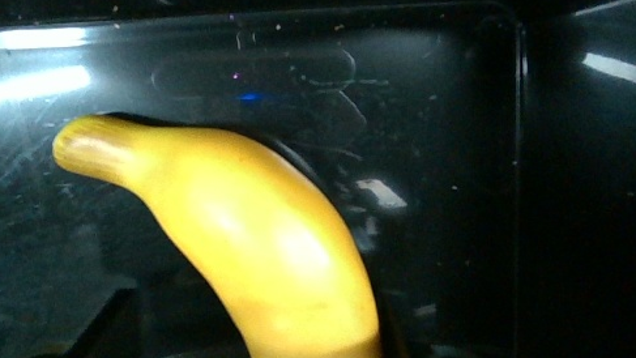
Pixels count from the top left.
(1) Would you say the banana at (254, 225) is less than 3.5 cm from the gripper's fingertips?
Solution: No.
